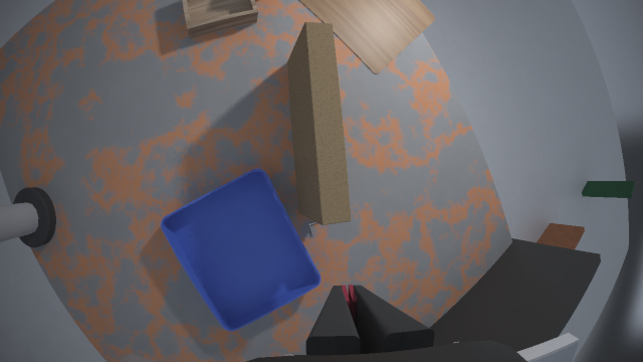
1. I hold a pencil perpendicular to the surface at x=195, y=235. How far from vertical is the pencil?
0°
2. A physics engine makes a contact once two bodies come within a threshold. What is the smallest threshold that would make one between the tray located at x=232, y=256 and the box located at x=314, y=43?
1.8 centimetres
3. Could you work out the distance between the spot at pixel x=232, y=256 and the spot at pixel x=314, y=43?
28.6 centimetres
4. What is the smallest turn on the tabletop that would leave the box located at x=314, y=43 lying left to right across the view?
85°
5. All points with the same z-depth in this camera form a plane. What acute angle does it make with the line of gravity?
74°
